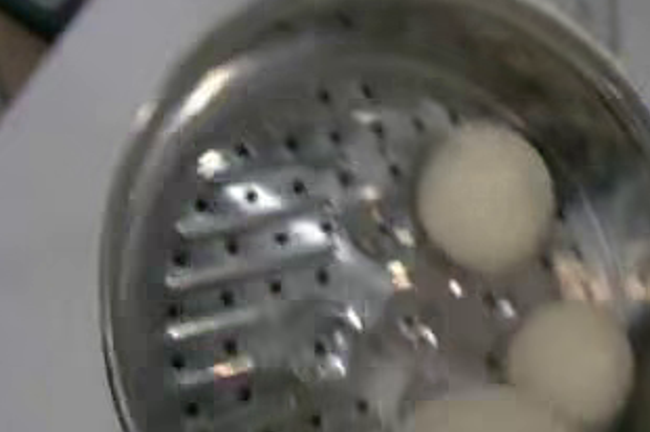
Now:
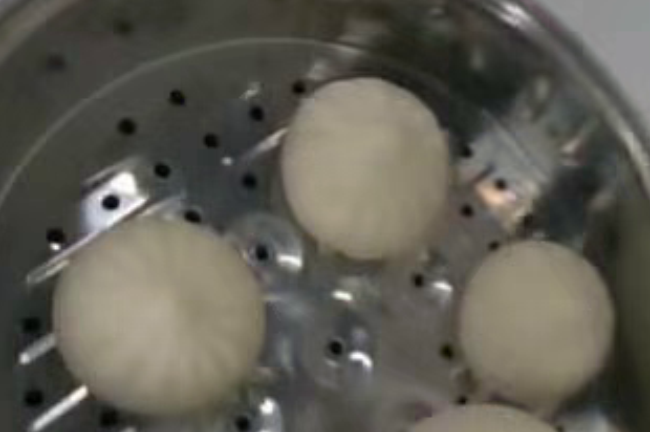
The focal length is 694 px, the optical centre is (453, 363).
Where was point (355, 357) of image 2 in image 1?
[425, 334]
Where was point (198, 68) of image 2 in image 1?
[388, 74]
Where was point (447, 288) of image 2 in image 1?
[511, 314]
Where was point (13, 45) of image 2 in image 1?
[295, 10]
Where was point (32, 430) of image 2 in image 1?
[168, 285]
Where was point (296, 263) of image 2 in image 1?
[410, 243]
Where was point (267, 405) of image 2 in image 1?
[342, 343]
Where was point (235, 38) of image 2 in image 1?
[425, 66]
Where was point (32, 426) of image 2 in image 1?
[170, 282]
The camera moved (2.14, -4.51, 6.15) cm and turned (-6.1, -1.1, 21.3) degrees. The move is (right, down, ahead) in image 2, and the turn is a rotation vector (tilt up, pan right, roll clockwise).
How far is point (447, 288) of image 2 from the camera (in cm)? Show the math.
Match in image 1: (511, 314)
Lens distortion: small
Without the rotation = (511, 314) rotated by (6.1, 1.1, -21.3) degrees = (489, 220)
Shift in y = 220 - 288 = -68 px
Pixels from centre = 220 - 363 = -143 px
Depth = (focal length * move down - pixels from centre * move ahead) / shift = (694 * (-4.51) - (-143) * 6.15) / (-68) = (-3129.94 - (-879.45)) / (-68) = -2250.49 / (-68) = 33.1 cm
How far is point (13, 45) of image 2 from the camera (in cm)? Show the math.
Match in image 1: (295, 10)
Lens distortion: too large to triangulate
Estimated depth ~ 21.4 cm
